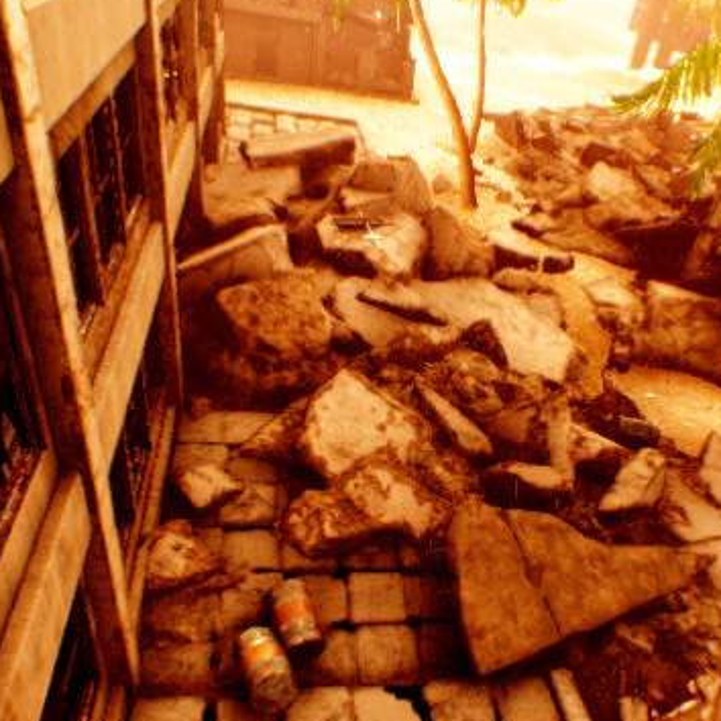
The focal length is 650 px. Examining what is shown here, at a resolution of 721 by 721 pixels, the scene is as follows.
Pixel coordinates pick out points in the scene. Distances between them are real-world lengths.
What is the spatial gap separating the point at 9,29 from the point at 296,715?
21.9 ft

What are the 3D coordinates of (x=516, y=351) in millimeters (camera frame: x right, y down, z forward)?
(3444, -127, 14078)

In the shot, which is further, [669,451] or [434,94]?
[434,94]

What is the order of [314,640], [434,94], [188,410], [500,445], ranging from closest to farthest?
[314,640] → [500,445] → [188,410] → [434,94]

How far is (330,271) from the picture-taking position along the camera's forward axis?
1366 cm

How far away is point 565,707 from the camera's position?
24.0 feet

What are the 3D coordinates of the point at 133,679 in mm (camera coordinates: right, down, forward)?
(-2444, 3491, 6940)

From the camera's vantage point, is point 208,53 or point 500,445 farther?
point 208,53

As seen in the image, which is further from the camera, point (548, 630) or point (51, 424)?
point (548, 630)

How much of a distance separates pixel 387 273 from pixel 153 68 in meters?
6.36

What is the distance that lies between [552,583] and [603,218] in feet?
52.1

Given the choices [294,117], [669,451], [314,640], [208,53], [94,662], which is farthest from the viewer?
[294,117]

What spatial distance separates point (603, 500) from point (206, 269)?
779 centimetres

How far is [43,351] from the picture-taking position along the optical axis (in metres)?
4.69

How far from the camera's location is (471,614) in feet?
24.8

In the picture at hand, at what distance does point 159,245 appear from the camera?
9.24 meters

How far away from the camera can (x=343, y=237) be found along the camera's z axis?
46.7ft

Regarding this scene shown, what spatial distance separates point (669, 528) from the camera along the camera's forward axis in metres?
10.5

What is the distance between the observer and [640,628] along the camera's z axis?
8.74 meters

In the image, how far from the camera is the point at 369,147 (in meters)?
26.2

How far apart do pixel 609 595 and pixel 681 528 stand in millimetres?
3109

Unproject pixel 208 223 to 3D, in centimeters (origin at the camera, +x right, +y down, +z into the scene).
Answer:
(-289, -257, 1357)

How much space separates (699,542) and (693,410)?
5096mm
